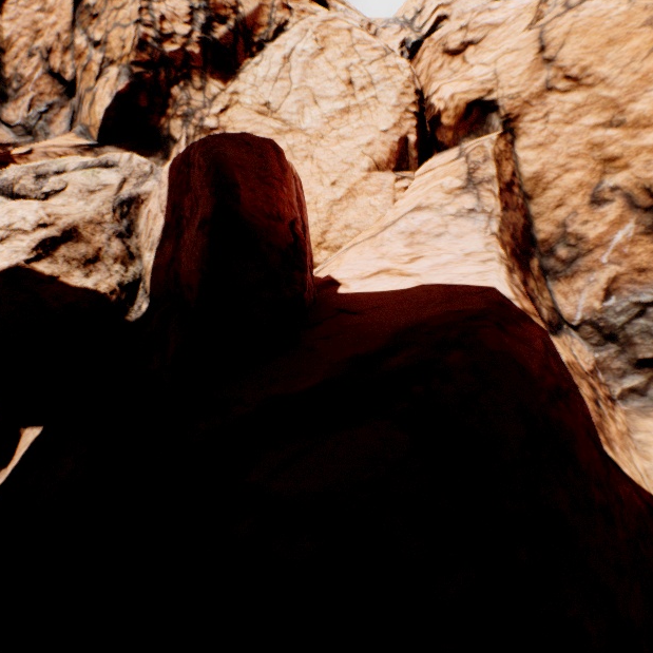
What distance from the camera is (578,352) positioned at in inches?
442

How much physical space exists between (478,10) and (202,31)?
14.7 meters

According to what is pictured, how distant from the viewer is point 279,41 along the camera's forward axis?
18.1 meters

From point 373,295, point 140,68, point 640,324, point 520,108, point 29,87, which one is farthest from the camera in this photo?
point 29,87

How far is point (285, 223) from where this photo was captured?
490 centimetres

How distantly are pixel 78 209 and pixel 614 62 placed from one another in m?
18.4

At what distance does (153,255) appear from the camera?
642 centimetres

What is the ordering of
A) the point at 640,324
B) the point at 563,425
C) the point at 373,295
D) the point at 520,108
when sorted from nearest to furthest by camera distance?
the point at 563,425, the point at 373,295, the point at 640,324, the point at 520,108

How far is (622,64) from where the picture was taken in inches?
491

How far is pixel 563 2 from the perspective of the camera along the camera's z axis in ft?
48.8

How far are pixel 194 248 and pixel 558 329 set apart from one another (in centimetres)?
1165

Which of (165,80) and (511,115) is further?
(165,80)

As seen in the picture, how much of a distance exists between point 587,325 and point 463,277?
8.16m

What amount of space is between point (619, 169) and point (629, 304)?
488cm

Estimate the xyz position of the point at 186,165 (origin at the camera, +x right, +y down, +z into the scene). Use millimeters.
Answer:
(-2480, -2863, 5885)

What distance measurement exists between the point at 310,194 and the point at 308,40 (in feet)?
37.5

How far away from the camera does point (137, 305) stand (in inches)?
259

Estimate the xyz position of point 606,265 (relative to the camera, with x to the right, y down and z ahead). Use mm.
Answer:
(9782, -2179, 11917)

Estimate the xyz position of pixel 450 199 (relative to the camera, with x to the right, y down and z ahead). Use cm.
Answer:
(419, -431, 1139)

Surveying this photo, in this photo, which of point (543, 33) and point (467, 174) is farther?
point (543, 33)

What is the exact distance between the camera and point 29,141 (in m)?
17.2

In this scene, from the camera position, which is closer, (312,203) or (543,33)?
(312,203)

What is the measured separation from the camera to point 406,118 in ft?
55.2
